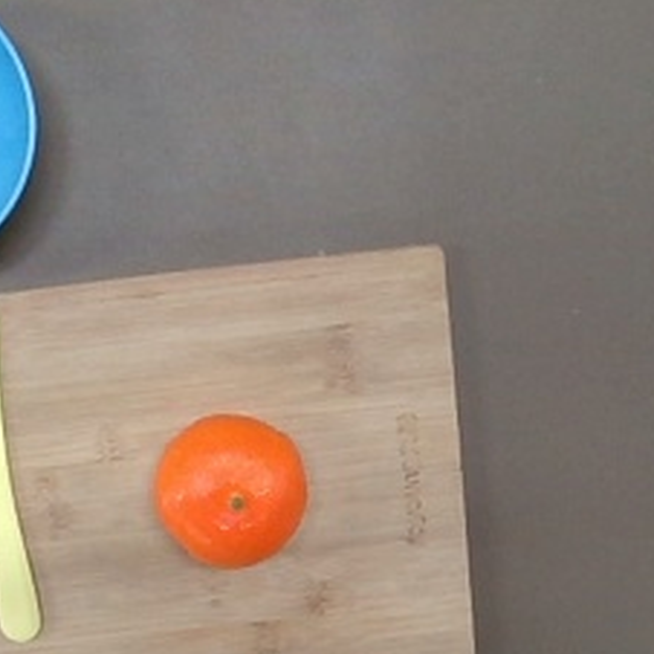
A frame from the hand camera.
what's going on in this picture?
an orange citrus fruit sits on a wooden board on a grey surface, with part of a yellow-green utensil and the edge of a blue dish showing at the left.
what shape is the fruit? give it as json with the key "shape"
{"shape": "round"}
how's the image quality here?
it's a bit soft and low-res, but the main things are still easy to make out.
Determine the physical width of the orange near 230,487.
0.073 m
